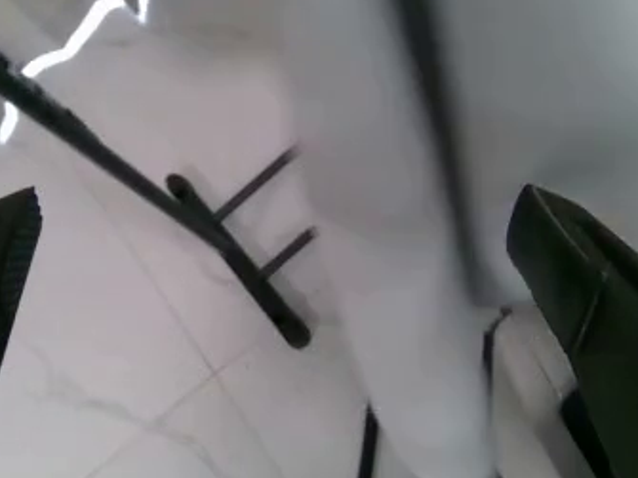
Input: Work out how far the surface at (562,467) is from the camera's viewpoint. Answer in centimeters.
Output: 68.1 centimeters
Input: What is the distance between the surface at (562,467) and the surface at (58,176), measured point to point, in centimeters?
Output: 104.7 centimeters
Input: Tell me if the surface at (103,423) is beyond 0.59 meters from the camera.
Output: Yep
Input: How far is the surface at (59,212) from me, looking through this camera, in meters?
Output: 1.214 meters
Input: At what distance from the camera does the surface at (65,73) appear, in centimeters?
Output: 132.0 centimeters
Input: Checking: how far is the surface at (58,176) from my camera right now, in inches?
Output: 49.1 inches
